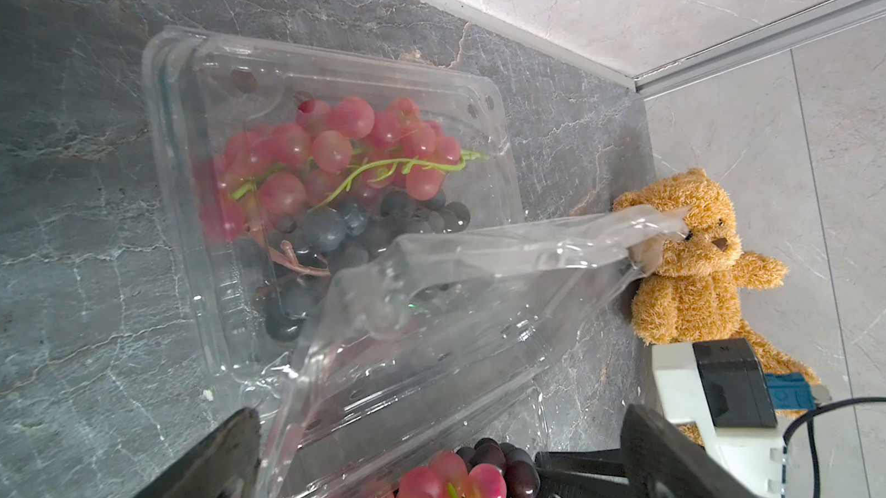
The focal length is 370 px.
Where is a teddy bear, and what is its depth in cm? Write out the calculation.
Position in the image: (687, 301)
Opposite edges: (632, 309), (787, 267)
Size in pixels = sqrt((787 - 632)^2 + (309 - 267)^2) = 161 px
True size: about 20.2 cm
Distance = focal length * true size / size in pixels = 370 * 20.2 / 161 = 46.4 cm
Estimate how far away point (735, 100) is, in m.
0.559
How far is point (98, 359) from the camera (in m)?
0.143
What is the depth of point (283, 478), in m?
0.177
